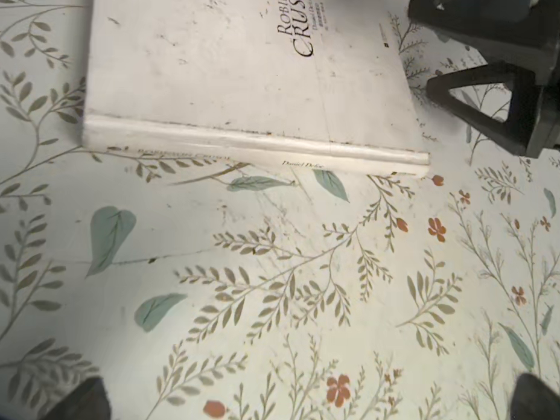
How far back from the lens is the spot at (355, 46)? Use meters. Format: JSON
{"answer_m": 0.290}
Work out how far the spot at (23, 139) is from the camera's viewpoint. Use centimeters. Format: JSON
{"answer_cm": 19.5}
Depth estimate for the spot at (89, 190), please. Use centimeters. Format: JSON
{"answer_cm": 19.9}
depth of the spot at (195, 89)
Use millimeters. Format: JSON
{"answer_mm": 221}
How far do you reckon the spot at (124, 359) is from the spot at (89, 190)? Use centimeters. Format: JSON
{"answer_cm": 7.3}
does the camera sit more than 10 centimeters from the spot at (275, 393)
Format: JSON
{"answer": true}
